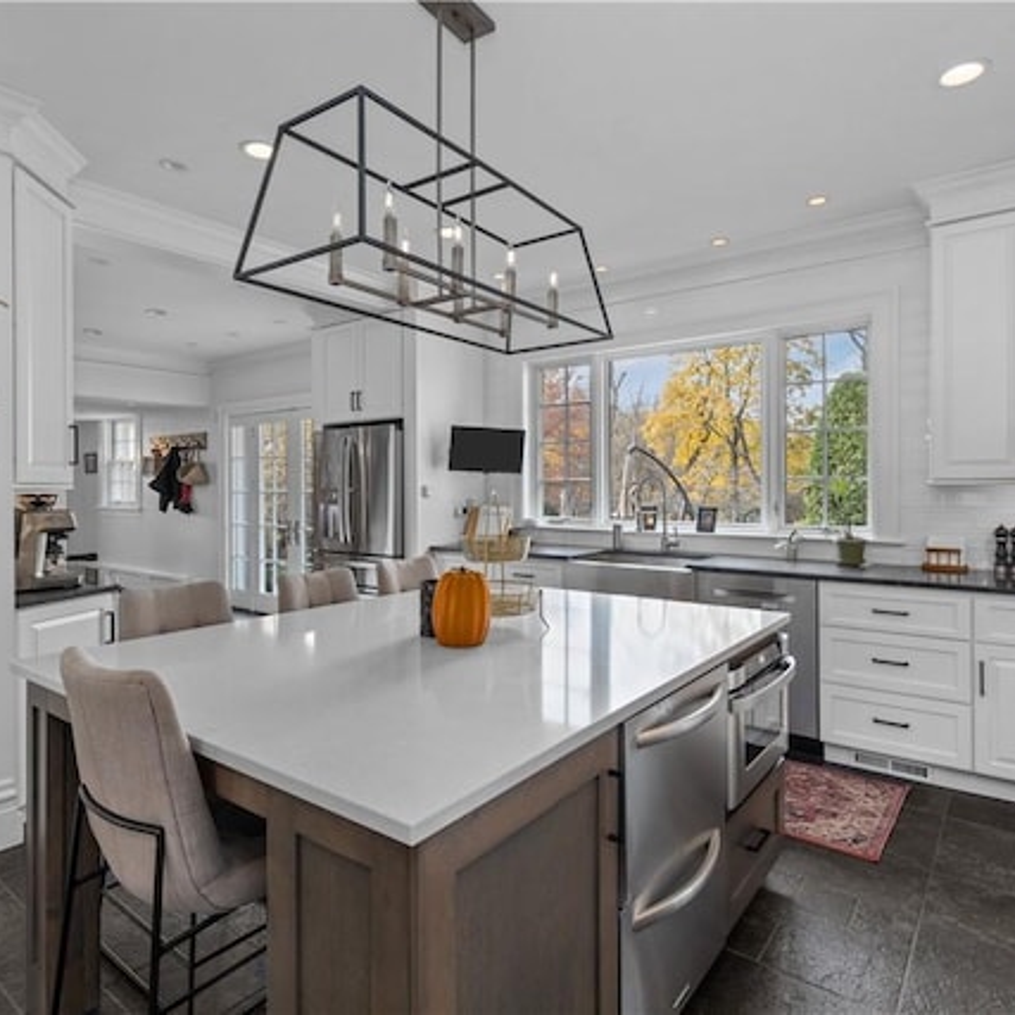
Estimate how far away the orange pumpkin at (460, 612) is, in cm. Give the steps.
Endpoints: (460, 567), (460, 648)
Actual size ≈ 22.2 cm
Apparent size = 648 - 567 = 81 px
Focal length ≈ 690 px
Distance from the camera = focal length · actual size / apparent size = 690 · 22.2 / 81 = 189.1 cm
